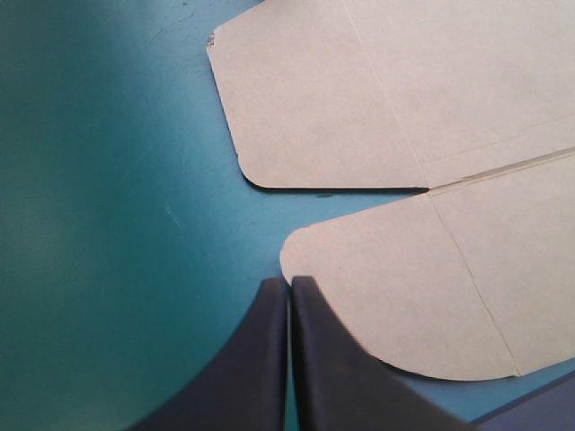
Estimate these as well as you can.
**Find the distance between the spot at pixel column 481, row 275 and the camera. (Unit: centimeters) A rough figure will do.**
23

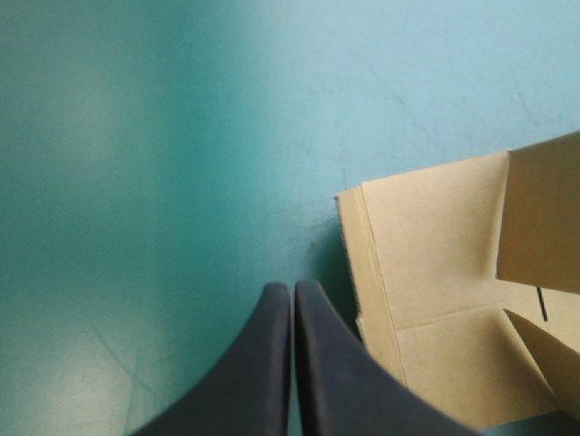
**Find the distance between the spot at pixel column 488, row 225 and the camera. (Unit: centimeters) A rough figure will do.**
25

